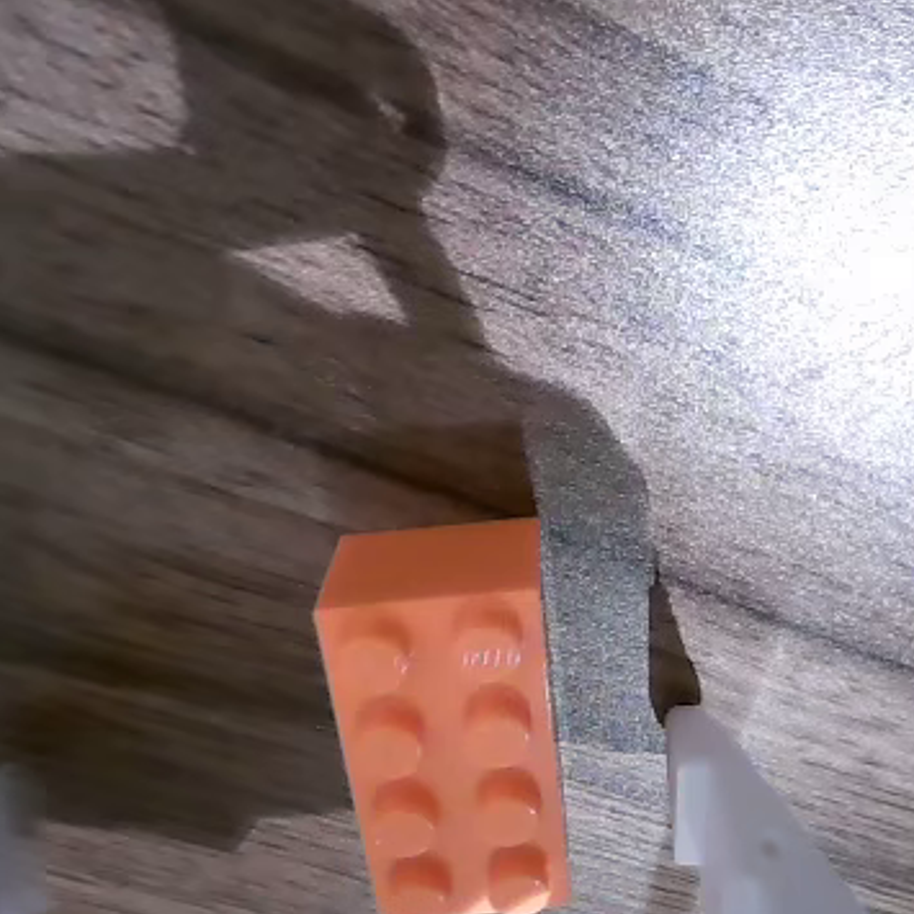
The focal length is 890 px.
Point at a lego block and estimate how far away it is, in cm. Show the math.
Position in the image: (431, 611)
Edges: (342, 735), (549, 715)
Apparent size = sqrt((549 - 342)**2 + (735 - 715)**2) = 208 px
Real size ~ 1.6 cm
Distance = focal length * real size / apparent size = 890 * 1.6 / 208 = 6.8 cm
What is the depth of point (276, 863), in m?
0.087
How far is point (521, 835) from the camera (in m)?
0.073
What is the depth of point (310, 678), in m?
0.079
